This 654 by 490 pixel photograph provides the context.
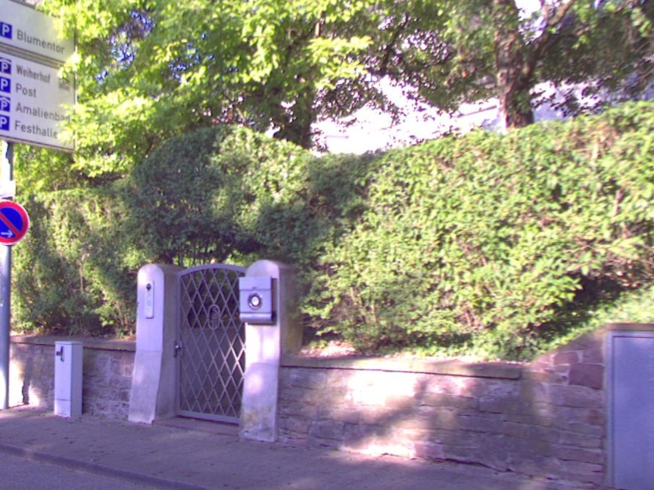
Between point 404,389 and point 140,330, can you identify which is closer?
point 404,389

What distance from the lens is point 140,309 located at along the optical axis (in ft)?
29.5

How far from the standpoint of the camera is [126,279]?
30.5 feet

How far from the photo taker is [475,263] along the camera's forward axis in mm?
7334

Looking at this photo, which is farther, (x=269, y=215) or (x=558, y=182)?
(x=269, y=215)

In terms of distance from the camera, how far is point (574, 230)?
275 inches

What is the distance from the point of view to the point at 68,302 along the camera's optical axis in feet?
32.4

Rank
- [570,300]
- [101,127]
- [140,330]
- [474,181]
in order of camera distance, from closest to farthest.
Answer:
1. [570,300]
2. [474,181]
3. [140,330]
4. [101,127]

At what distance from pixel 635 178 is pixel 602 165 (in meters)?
0.38

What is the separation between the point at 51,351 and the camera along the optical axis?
32.1 ft

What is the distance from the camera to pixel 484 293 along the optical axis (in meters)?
7.21

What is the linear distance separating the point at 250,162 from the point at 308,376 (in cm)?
233

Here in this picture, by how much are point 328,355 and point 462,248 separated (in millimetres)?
1855

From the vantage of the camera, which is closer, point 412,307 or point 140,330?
point 412,307

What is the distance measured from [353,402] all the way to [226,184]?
109 inches

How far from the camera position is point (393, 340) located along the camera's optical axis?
772 centimetres

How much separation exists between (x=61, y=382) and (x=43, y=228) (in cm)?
221

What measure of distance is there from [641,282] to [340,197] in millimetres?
2839

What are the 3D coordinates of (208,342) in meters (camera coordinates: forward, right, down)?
(9.39, -1.49, 1.20)

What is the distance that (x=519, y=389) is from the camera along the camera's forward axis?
6.72 meters

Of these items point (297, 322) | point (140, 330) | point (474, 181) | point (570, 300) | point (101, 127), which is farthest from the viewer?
point (101, 127)

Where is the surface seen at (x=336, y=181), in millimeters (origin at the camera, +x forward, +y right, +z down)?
(7892, 68, -634)

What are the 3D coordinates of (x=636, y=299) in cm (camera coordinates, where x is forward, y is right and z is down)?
(828, 303, 55)
